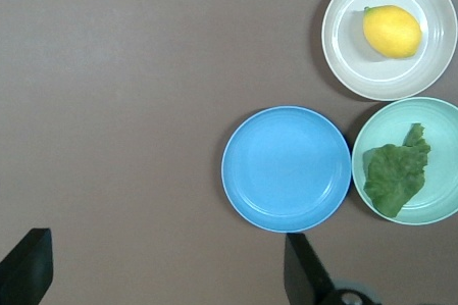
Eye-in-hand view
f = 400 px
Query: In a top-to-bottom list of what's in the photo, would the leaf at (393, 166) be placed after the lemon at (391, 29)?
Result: yes
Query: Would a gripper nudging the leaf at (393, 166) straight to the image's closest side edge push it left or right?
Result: right
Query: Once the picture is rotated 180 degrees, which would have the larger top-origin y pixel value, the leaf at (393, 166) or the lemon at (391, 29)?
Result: the lemon
